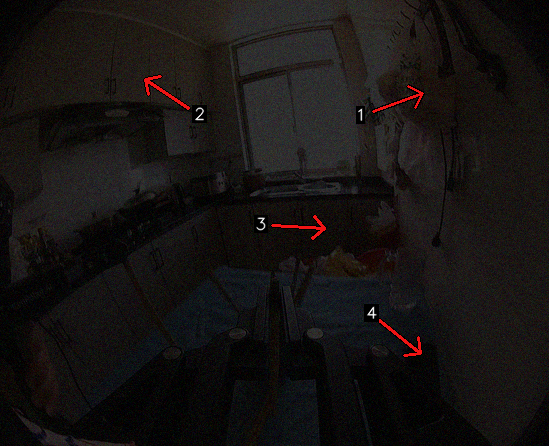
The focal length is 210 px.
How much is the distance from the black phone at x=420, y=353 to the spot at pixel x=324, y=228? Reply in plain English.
Looks like 1284 mm.
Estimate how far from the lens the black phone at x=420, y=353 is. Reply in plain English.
Maybe 302 mm.
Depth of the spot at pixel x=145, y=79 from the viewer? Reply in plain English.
Maybe 1026 mm.
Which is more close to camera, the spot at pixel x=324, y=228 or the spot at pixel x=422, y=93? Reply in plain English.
The spot at pixel x=422, y=93 sits closer.
